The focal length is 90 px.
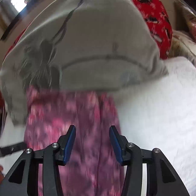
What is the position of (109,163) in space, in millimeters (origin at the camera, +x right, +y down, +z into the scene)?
(16, 81, 93)

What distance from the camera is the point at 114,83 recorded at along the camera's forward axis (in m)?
0.200

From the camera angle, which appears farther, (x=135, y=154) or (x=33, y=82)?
(x=33, y=82)

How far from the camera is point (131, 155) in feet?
0.197

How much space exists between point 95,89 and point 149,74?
133mm

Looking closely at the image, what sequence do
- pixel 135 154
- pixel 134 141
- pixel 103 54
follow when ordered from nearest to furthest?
pixel 135 154, pixel 134 141, pixel 103 54

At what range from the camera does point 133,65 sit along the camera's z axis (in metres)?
0.174

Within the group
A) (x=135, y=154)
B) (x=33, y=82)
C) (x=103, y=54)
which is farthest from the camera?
(x=33, y=82)

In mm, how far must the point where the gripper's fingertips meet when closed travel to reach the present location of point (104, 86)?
105

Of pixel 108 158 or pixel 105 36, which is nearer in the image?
pixel 108 158

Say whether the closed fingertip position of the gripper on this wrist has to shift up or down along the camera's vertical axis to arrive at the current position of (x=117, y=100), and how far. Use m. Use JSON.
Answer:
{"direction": "up", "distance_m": 0.038}

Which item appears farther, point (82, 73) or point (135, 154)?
point (82, 73)

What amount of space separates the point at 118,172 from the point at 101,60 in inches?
7.30

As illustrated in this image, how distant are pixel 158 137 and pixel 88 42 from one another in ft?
0.684

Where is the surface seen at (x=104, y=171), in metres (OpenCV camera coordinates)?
(0.009, 0.088, 0.086)

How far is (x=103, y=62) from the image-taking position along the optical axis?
0.565ft

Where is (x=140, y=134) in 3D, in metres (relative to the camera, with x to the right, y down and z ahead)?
(0.074, 0.060, 0.136)

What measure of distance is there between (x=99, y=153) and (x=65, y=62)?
176mm

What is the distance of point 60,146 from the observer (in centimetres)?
6.9

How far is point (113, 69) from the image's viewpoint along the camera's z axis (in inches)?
7.12

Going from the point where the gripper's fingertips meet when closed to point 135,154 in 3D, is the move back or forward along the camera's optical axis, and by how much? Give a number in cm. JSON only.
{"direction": "back", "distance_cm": 6.6}

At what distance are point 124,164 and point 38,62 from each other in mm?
250

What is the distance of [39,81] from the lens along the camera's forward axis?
0.656 feet

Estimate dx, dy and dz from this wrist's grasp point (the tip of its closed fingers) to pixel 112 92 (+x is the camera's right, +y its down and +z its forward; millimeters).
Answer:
(41, -55, 84)

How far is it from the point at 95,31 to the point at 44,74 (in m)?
0.150

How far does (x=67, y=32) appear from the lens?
143 millimetres

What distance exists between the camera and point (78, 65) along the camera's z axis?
17.8 cm
